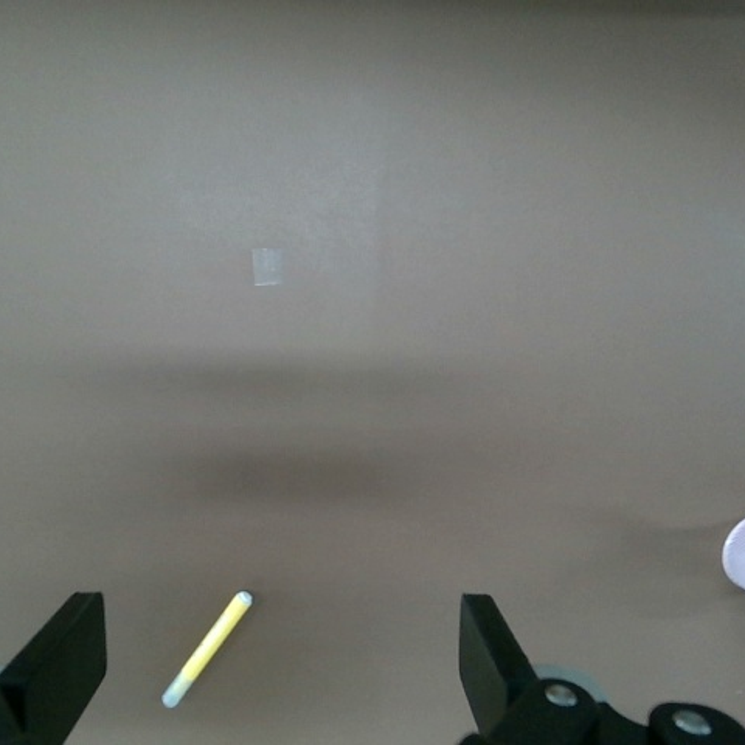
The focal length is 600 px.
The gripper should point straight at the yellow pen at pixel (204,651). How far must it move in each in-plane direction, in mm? 98 millimeters to the left / 221 millimeters down.
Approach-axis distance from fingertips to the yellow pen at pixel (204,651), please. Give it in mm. 369 millimeters.
